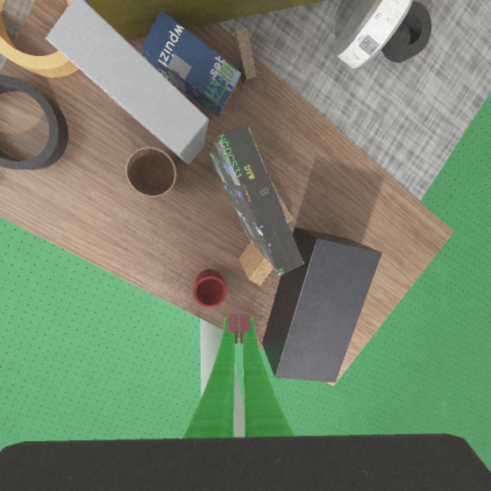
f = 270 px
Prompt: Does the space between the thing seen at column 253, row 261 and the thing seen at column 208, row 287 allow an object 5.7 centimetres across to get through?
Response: no

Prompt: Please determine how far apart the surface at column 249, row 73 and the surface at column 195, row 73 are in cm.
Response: 6.8

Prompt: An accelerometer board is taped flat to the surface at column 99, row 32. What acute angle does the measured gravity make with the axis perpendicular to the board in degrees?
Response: 0

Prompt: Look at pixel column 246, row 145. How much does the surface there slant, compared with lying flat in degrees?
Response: 0

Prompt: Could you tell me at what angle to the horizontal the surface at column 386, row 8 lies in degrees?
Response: 15

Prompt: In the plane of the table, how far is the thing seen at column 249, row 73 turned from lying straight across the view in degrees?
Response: 77

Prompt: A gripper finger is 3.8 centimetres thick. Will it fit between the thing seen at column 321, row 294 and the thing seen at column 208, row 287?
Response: yes

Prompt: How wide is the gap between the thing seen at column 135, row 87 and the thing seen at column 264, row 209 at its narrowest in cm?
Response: 1.0

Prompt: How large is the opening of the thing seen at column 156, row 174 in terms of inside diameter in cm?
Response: 4.8

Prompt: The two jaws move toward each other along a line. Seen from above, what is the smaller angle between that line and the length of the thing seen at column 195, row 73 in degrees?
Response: 32

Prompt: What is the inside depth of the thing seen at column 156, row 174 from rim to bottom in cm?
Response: 5.6

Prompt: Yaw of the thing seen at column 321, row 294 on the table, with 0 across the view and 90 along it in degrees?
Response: 76

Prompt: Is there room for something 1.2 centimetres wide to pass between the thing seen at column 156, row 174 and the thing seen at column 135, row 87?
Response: no

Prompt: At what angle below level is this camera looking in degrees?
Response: 72

